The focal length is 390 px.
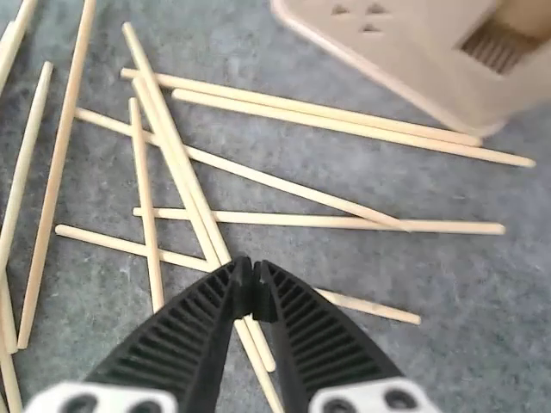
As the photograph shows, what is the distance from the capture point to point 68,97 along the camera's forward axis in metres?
0.203

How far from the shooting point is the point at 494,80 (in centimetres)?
16.3

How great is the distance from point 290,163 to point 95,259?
0.115m

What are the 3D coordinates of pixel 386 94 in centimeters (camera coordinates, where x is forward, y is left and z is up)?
(21.3, -5.6, 6.2)

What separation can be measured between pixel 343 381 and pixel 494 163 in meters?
0.175

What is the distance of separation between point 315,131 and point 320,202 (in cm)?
3.9

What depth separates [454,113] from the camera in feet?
0.672

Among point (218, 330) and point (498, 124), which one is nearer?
point (218, 330)

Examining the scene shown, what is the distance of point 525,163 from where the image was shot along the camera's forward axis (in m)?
0.209

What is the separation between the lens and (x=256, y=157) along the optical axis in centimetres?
20.9

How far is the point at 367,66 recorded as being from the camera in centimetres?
20.8

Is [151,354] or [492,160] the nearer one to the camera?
[151,354]

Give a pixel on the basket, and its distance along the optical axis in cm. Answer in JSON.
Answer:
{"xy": [413, 52], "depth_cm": 17.3}

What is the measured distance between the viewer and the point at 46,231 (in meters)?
0.200

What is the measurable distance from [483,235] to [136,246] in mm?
183

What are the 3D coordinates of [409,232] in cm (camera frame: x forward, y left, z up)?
(20.7, -6.7, -1.4)

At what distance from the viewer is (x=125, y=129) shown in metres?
0.207
